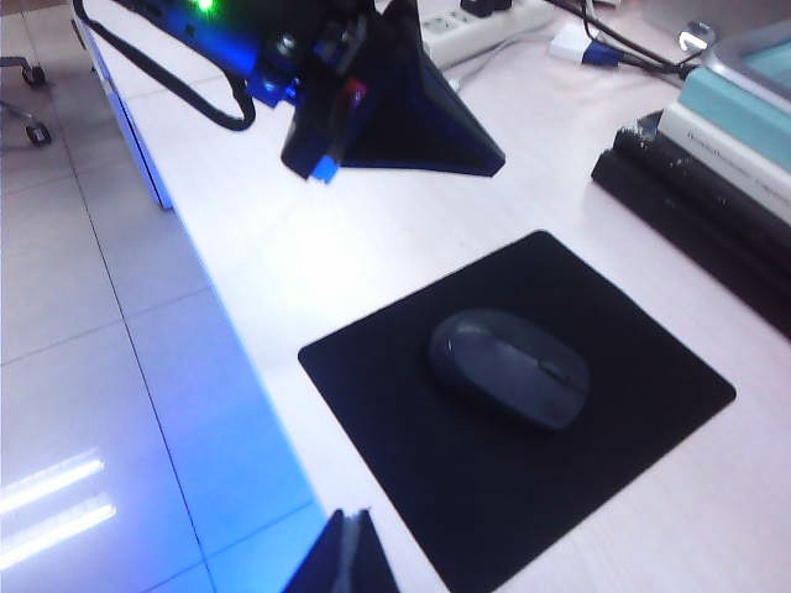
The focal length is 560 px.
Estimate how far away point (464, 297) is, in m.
0.400
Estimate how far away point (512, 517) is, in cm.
30.1
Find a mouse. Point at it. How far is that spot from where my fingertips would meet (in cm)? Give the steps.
Where the fingertips would meet: at (350, 513), depth ≈ 9.6 cm
Mouse: at (509, 366), depth ≈ 32.6 cm
Ahead = object depth − fingertip depth = 32.6 − 9.6 = 23.0 cm
Right of the fingertips ≈ 7.1 cm
Down from the fingertips ≈ 0.4 cm
Straight-line distance = √(ahead² + right² + down²) = √(23.0² + 7.1² + 0.4²) = 24.1 cm
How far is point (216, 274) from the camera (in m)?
0.408
